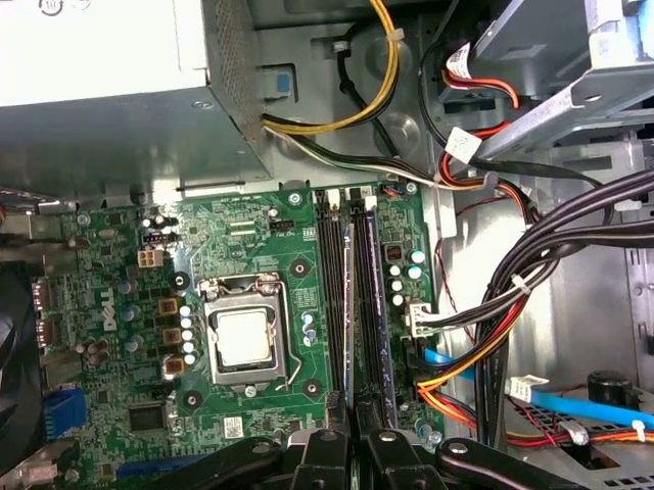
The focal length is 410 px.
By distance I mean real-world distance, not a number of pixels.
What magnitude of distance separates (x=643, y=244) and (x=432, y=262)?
0.384 ft

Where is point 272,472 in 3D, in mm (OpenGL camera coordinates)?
(-14, -59, -107)

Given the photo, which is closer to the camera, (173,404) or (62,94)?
(62,94)

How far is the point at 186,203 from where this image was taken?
25.2cm

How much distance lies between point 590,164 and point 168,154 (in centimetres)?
23.6

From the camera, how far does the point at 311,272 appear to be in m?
0.25

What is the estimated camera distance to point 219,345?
0.25 metres

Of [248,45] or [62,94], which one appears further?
[248,45]

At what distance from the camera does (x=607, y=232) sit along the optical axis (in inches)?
6.82

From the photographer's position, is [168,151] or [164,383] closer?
[168,151]

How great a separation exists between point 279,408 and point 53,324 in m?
0.15

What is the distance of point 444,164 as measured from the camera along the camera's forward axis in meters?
0.23

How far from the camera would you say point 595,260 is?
0.901ft

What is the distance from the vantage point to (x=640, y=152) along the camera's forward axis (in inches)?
9.56

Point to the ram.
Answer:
[349, 305]

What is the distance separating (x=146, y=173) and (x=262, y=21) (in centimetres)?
12.8

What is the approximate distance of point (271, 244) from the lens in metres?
0.25

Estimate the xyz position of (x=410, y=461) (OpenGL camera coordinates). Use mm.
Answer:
(20, -50, -96)
